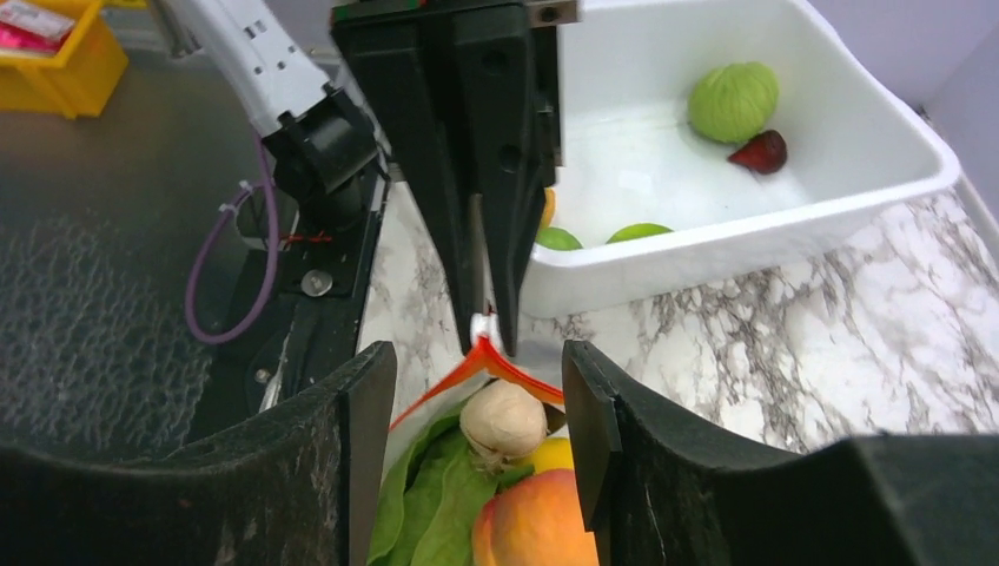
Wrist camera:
I need the approach-axis distance from the fingertips to the beige bulb near x=503, y=421. In centimetres, please. No need to be exact. 2 centimetres
